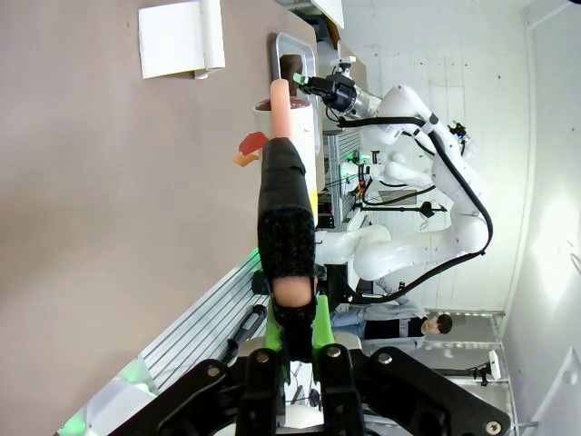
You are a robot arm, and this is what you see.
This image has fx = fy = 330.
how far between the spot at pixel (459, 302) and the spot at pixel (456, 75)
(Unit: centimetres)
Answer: Around 296.3 centimetres.
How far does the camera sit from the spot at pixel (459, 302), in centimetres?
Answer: Around 409.1 centimetres.
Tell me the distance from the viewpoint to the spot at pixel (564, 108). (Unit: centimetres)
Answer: Around 230.2 centimetres.
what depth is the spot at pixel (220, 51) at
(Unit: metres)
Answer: Around 0.374 metres.
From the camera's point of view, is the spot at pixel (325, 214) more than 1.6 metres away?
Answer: Yes.
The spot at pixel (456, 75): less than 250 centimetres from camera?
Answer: No.
